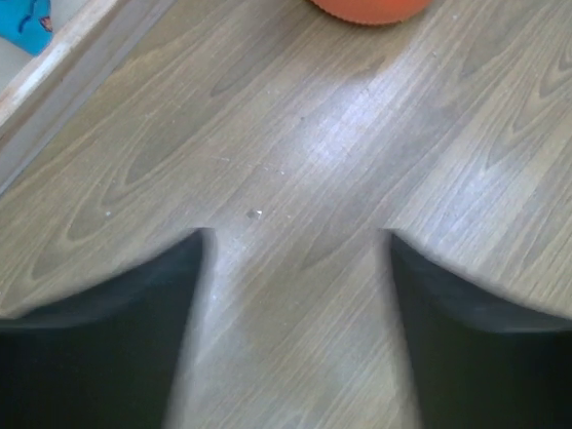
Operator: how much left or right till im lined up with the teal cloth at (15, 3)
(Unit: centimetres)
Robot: That's 16.9 cm to the left.
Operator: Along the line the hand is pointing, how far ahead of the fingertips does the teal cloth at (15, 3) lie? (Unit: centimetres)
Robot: 15.4 cm from the fingertips.
